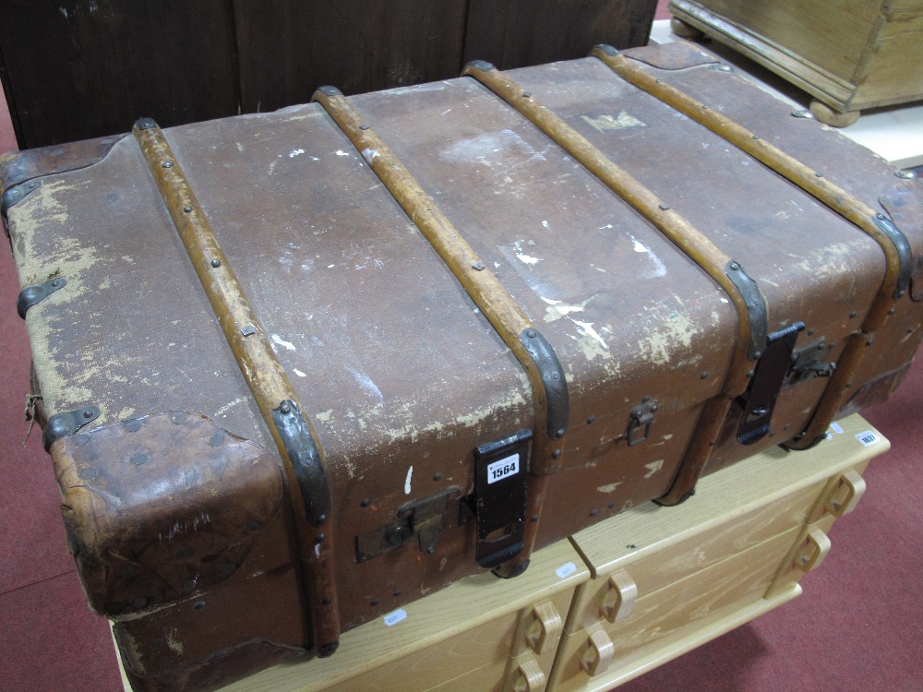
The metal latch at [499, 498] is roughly 0.047 m across.
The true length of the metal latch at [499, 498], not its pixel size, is 0.116 m.
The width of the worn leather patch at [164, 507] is 0.167 m.
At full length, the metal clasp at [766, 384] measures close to 0.129 m.
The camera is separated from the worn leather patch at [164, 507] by 0.940 m.
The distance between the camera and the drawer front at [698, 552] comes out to 1.362 m.
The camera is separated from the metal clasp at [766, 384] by 1.207 m.
